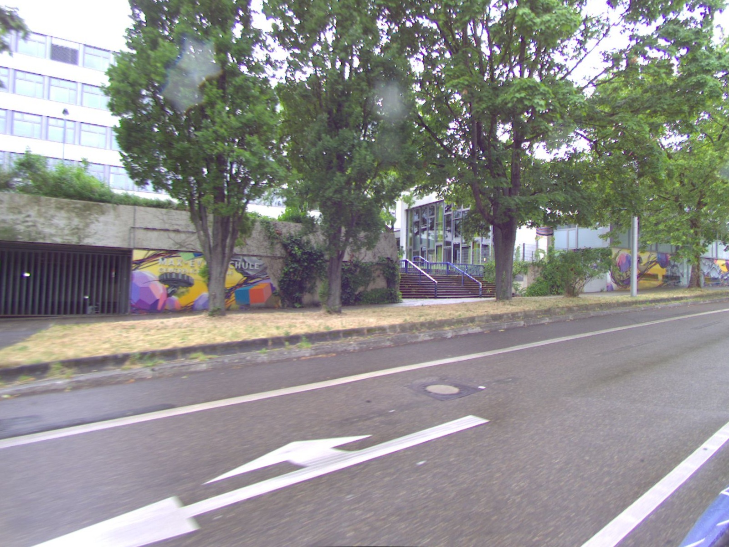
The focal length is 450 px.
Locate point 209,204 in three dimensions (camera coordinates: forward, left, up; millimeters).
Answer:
(11223, 3816, 1641)

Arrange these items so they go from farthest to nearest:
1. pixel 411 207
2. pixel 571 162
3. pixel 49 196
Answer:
pixel 411 207 → pixel 571 162 → pixel 49 196

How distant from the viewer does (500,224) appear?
51.9 feet

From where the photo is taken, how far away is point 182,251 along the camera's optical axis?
1756cm

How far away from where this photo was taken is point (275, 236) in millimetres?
19547

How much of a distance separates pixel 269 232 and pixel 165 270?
14.4 feet

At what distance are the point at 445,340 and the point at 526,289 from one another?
69.1ft

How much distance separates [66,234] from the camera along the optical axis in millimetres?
15709

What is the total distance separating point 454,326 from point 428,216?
37268mm

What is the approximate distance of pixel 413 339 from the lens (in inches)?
389

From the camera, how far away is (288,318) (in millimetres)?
11578

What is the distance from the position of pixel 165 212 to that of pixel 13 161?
16.4 feet

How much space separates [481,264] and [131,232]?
75.8ft

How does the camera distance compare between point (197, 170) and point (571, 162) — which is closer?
point (197, 170)

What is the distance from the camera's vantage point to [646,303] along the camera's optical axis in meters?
18.5

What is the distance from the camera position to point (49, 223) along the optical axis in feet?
50.9

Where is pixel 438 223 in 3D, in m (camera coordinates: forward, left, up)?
(52.58, -8.69, 5.61)

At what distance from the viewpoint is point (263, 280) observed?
1921 centimetres

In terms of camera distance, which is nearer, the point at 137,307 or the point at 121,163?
the point at 121,163

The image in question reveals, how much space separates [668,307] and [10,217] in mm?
24381

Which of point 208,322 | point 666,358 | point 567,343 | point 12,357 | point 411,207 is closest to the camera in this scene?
point 12,357

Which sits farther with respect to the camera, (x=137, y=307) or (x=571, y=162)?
(x=571, y=162)

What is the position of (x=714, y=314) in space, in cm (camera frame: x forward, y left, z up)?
(1542, -1209, -137)
